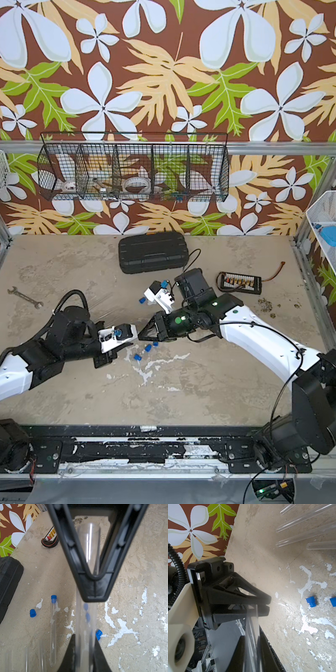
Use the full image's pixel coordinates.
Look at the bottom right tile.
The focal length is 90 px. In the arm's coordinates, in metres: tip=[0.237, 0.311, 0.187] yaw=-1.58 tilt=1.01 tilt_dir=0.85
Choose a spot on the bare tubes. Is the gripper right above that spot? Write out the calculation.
Bare tubes: at (310, 532)
Spot straight below the gripper: (314, 619)
Error right in the picture ≈ 0.008 m, after correcting for the viewing angle (in raw pixels, the point is left of the landing spot)
Error up in the picture ≈ 0.181 m
Picture right, in the arm's axes = (cos(yaw), sin(yaw)) = (cos(-1.58), sin(-1.58)) = (-0.009, -1.000)
Picture up, in the arm's axes = (-sin(yaw), cos(yaw)) = (1.000, -0.009)
Move = error right * picture right + error up * picture up = 0.008 * (-0.009, -1.000) + 0.181 * (1.000, -0.009) = (0.181, -0.010) m
Target = tip + move = (0.237, 0.311) + (0.181, -0.010) = (0.418, 0.301) m
Distance to move = sqrt(0.181^2 + (-0.010)^2) = 0.181 m
Lined up (within 0.02 m)? 0.181 >= 0.02, so no
